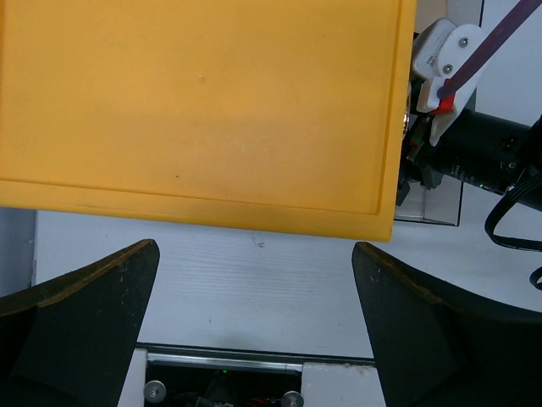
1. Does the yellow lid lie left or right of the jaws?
left
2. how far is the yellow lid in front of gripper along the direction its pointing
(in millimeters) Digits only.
76
